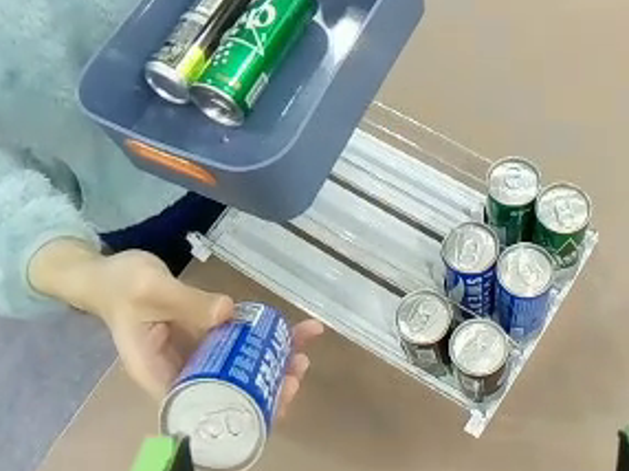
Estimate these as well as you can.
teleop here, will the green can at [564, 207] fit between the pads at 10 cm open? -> yes
